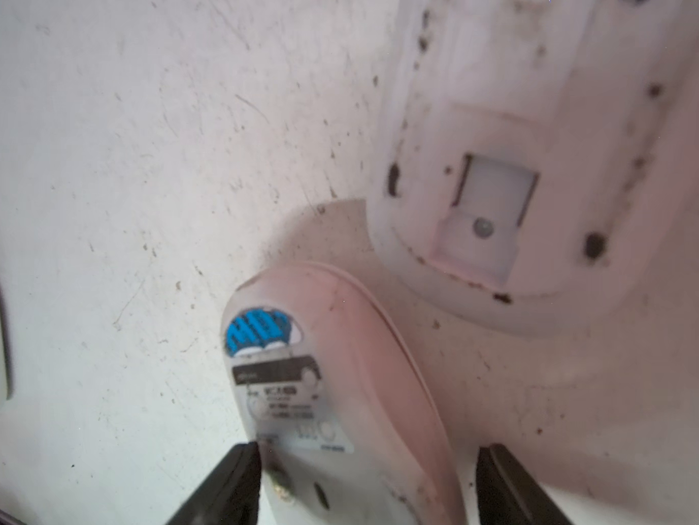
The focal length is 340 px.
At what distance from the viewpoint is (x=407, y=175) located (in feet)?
0.21

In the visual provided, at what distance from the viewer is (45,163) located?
0.16 m

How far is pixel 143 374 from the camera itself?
0.569 ft

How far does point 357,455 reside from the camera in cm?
7.7

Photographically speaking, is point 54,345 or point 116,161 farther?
point 54,345

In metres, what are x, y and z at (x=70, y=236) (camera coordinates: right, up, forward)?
(-0.127, 0.011, 0.168)

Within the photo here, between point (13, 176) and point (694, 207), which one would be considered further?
point (13, 176)

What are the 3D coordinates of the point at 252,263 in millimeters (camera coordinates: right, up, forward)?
(-33, -1, 120)

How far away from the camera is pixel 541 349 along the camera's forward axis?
84mm

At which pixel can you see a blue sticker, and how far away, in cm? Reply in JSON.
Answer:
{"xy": [261, 330], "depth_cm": 8.8}

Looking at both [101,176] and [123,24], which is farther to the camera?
[101,176]

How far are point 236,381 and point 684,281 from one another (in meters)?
0.11

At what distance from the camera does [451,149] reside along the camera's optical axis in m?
0.06

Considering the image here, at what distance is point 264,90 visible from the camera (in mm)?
100

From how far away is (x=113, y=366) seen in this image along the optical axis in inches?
7.26

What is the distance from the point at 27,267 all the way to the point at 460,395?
23.0 cm

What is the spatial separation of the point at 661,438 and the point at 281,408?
9.4 cm

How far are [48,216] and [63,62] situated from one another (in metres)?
0.07
